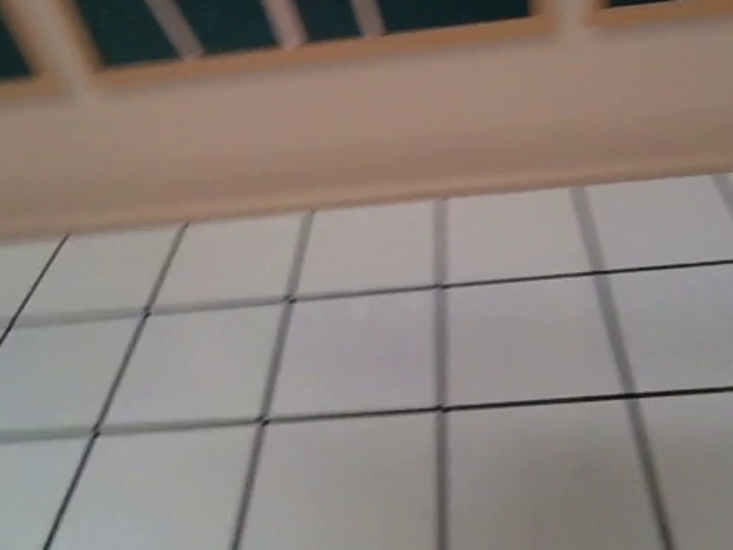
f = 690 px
(1) Distance of the spot at pixel x=238, y=215 from the lens in inches?
Solution: 21.6
(2) Can you see whether the spot at pixel x=246, y=41 or the spot at pixel x=112, y=191 is farther from the camera?
Solution: spot at pixel x=112, y=191
(3) So how far away from us is the spot at pixel x=587, y=496 in this picture in inches?
Solution: 12.2
(4) i need the depth for the spot at pixel x=644, y=6
Measure in inches.
Solution: 17.8
(5) Please give distance of the spot at pixel x=112, y=191 from the spot at pixel x=246, y=41. Measure in inches.
Solution: 6.9
(6) Please tell me the depth of the spot at pixel x=651, y=166 as seen from the camera. Measure in inches.
Solution: 20.1
